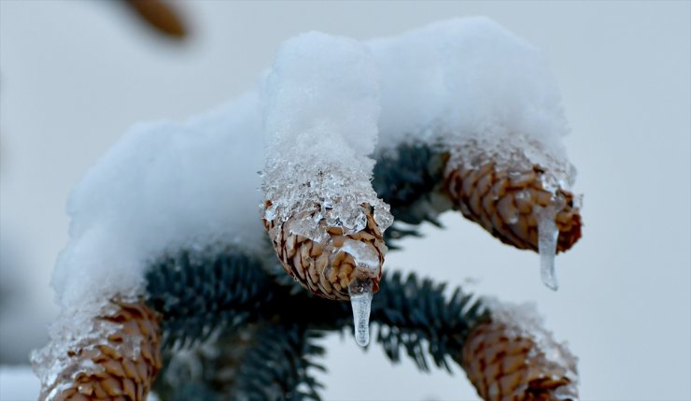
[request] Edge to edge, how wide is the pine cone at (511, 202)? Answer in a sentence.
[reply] A gripper closing on the pine cone at (511, 202) needs an opening of about 2.4 cm.
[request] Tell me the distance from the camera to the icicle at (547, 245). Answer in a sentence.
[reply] The icicle at (547, 245) lies at roughly 32.0 cm from the camera.
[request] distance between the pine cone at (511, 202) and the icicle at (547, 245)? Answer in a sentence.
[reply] The pine cone at (511, 202) and the icicle at (547, 245) sit about 1.6 cm from each other.
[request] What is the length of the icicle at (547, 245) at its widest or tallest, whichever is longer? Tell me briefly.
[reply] The estimated length of the icicle at (547, 245) is 2.3 cm.
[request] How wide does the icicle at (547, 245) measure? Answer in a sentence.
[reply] The width across the icicle at (547, 245) works out to 0.5 cm.
